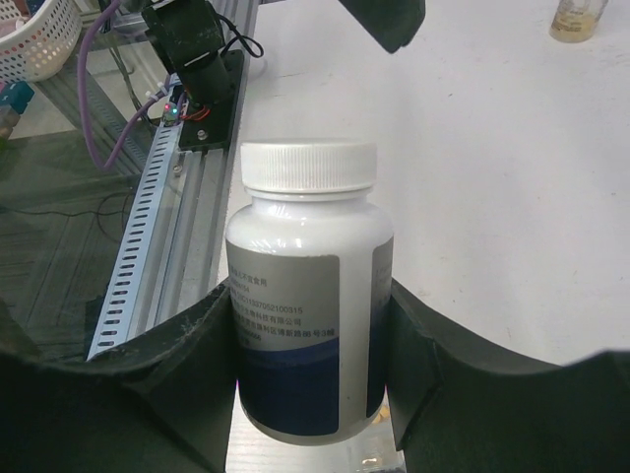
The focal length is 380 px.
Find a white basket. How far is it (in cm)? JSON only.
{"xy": [33, 53], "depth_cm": 62.2}
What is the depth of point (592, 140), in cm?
40.3
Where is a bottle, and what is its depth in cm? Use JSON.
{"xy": [309, 246], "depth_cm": 9.5}
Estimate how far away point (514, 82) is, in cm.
46.7
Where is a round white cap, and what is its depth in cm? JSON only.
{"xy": [283, 167], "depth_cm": 9.4}
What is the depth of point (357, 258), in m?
0.099
